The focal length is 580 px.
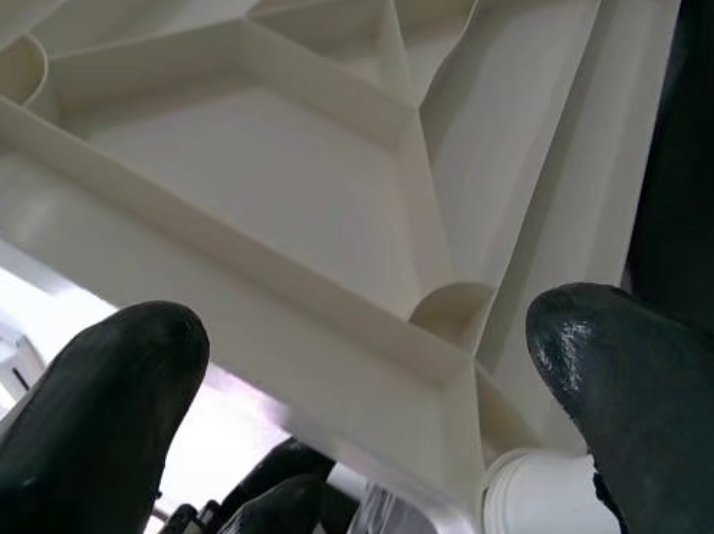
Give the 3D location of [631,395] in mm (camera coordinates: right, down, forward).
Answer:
(35, 17, 78)

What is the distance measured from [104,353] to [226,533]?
7.48 inches

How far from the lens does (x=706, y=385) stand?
0.230 feet

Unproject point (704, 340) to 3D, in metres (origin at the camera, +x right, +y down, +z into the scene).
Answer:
(0.044, 0.009, 0.077)

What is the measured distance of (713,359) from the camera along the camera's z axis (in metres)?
0.073

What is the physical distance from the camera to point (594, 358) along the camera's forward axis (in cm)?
8.5

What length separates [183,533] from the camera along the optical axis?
0.265 m

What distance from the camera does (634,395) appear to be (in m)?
0.077

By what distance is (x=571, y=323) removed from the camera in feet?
0.296

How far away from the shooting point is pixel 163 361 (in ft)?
0.264

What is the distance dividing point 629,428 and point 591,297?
0.023m

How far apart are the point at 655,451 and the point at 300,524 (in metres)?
0.180

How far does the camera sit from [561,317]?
0.303 ft

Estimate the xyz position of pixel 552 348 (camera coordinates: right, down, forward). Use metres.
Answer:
(0.030, 0.013, 0.092)

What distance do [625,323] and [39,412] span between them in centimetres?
7.7

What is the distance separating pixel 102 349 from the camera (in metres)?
0.073
